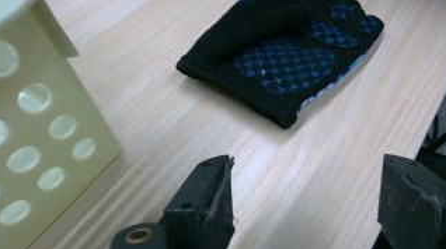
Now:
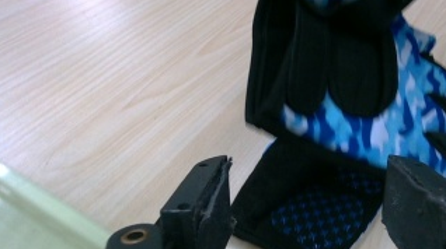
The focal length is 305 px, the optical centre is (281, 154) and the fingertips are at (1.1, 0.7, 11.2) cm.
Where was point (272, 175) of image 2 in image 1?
[239, 19]
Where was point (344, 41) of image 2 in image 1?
out of view
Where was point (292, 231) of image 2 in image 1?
[256, 74]
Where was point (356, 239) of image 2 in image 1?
[325, 87]
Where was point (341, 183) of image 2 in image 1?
[314, 38]
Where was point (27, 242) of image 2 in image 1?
out of view
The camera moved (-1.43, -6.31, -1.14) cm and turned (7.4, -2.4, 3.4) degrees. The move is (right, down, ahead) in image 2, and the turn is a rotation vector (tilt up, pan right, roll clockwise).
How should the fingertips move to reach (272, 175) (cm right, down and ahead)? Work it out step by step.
Match in image 1: (239, 19)
Lens distortion: small
With the camera's turn undone = (239, 19) rotated by (-7.4, 2.4, -3.4) degrees = (247, 67)
Parallax in y = 67 - 175 = -108 px
Pixels from centre = 67 - 154 = -87 px
Depth = (focal length * move down - pixels from centre * move ahead) / parallax = (305 * (-6.31) - (-87) * (-1.14)) / (-108) = (-1924.55 - 99.18) / (-108) = -2023.73 / (-108) = 18.7 cm
Right of the camera = (x - centre x) * depth / focal length = (272 - 281) * 18.7 / 305 = -0.6 cm
Down from the camera = (y - centre y) * depth / focal length = (175 - 154) * 18.7 / 305 = 1.3 cm
From the fingertips = (right, down, depth) - fingertips = (-0.6, 1.3, 18.7) - (1.1, 0.7, 11.2) = (-1.7, 0.6, 7.5) cm
Between the fingers? no
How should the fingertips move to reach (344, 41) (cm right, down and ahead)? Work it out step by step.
Match in image 1: out of view, so can't triangulate
Depth by eye: about 13.9 cm
Right of the camera = (x - centre x) * depth / focal length = (344 - 281) * 13.9 / 305 = 2.9 cm
Down from the camera = (y - centre y) * depth / focal length = (41 - 154) * 13.9 / 305 = -5.1 cm
From the fingertips = (right, down, depth) - fingertips = (2.9, -5.1, 13.9) - (1.1, 0.7, 11.2) = (1.8, -5.8, 2.7) cm
Between the fingers? no
